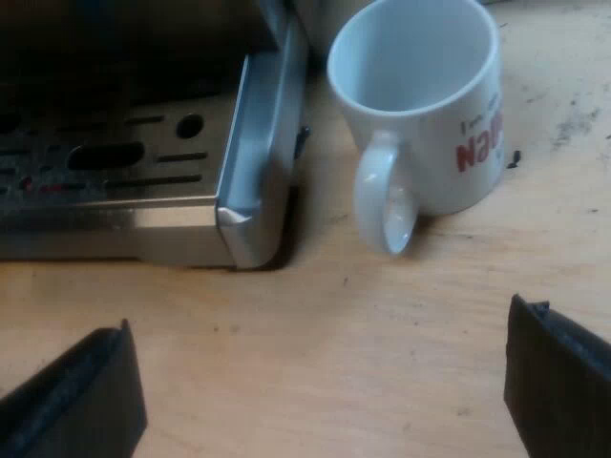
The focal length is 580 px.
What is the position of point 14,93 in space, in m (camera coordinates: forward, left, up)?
(0.425, 0.216, 0.105)

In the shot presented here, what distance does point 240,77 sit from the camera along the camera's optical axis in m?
0.357

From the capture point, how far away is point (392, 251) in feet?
0.984

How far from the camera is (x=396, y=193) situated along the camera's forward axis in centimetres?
31.5

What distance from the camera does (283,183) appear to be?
346 mm

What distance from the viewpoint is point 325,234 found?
1.164 feet

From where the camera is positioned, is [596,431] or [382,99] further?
[382,99]

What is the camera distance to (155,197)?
33.0cm

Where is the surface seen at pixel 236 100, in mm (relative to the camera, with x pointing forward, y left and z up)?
(348, 46, 83)

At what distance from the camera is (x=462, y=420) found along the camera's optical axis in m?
0.282

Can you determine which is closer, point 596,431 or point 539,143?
point 596,431

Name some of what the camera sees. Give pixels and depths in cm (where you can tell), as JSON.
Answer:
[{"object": "drip tray", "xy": [256, 143], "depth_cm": 33.3}, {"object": "handle", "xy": [387, 205]}, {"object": "table", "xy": [334, 296], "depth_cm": 33.3}]

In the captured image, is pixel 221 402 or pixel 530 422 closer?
pixel 530 422

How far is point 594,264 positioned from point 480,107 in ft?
0.335

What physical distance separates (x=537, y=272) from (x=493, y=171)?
0.060 metres

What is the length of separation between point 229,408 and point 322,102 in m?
0.213

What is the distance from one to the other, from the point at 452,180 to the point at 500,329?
0.080 meters

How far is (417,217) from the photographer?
0.340 metres
